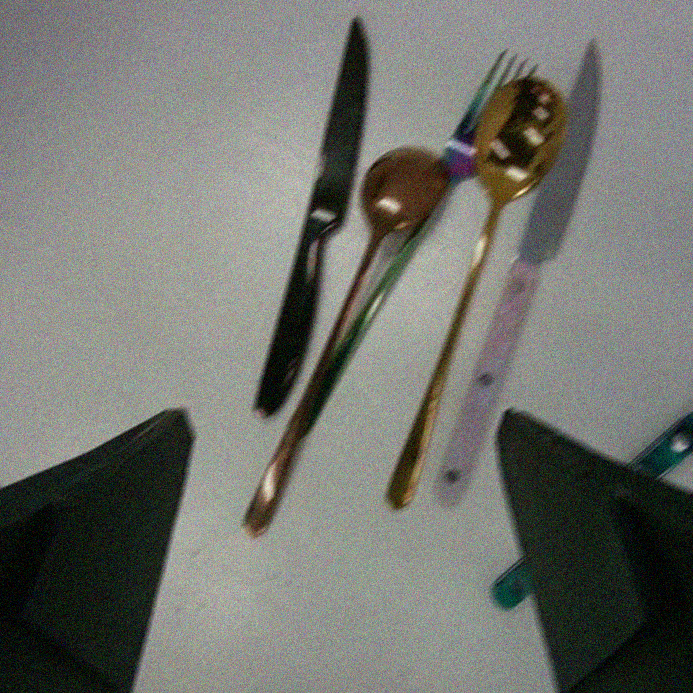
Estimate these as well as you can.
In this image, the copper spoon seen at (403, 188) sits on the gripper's right.
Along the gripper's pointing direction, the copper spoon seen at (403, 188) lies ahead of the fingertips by 0.152 metres.
